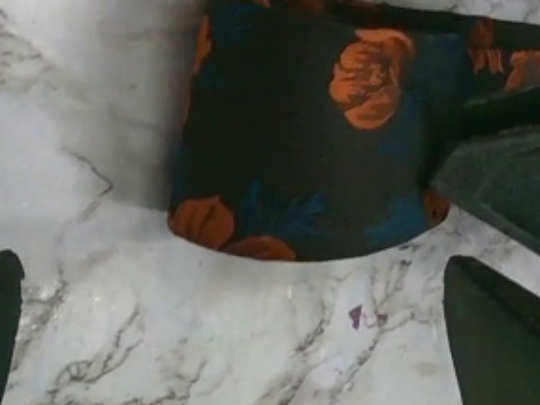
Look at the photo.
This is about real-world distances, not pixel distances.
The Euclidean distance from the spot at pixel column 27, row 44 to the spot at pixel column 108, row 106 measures 1.0 in.
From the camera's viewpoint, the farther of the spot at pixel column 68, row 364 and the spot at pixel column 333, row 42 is the spot at pixel column 68, row 364.
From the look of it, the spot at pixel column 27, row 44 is 6.2 in from the camera.
